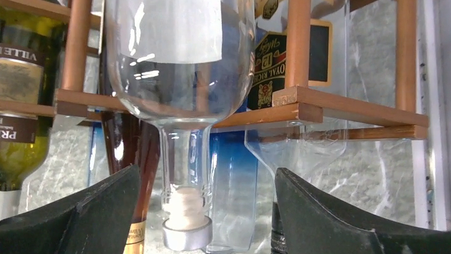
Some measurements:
Up or down: where is the green wine bottle at (7,138) in the image relative to the white label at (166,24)? Answer: Down
Is the dark bottle at (130,134) too far for the gripper's fingertips, given they can travel 30 cm at most? True or false? Answer: False
Up or down: where is the white label in the image relative to the rack at (302,104)? Answer: Up
If the robot picked up the dark bottle at (130,134) and carried it to the rack at (302,104), would that object end up farther from the camera or closer to it than where it started? Answer: Closer
